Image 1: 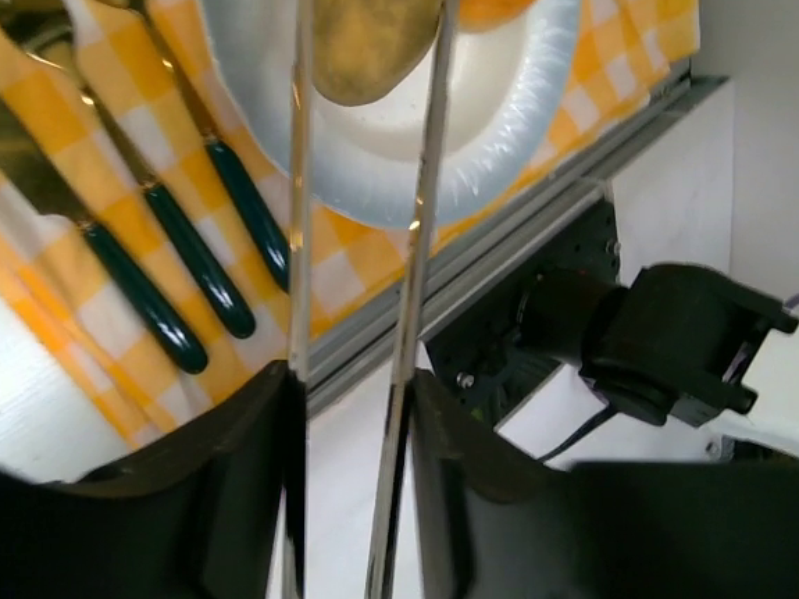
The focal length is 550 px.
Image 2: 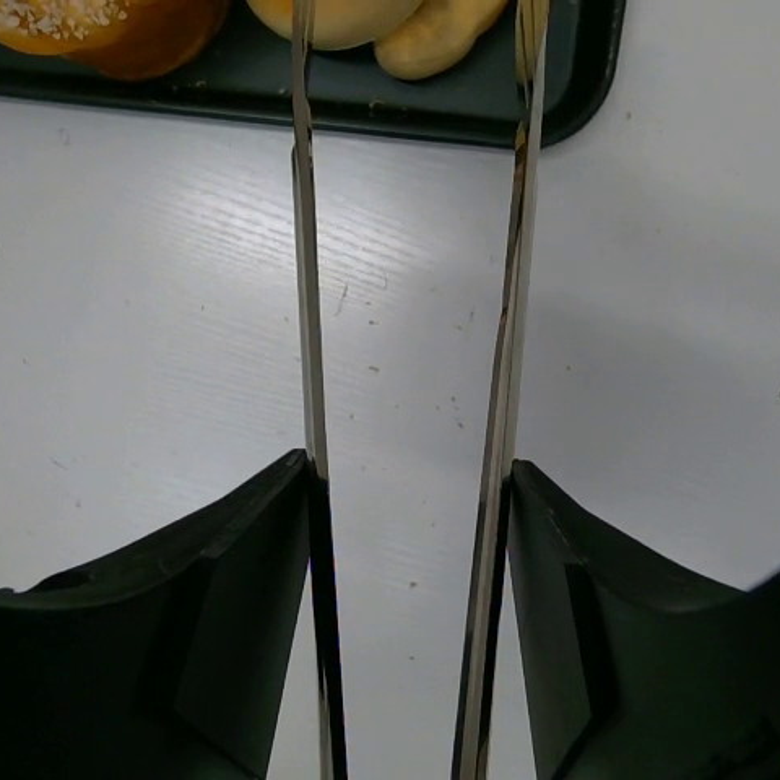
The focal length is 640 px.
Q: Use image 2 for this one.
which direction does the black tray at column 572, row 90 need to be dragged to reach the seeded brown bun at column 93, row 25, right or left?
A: left
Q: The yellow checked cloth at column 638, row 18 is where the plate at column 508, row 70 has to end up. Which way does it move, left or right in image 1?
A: right
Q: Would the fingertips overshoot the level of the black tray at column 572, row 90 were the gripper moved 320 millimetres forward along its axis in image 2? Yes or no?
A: yes
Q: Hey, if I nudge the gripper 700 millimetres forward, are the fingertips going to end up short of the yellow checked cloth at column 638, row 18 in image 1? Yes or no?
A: no
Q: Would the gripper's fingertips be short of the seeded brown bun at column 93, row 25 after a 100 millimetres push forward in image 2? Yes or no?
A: yes
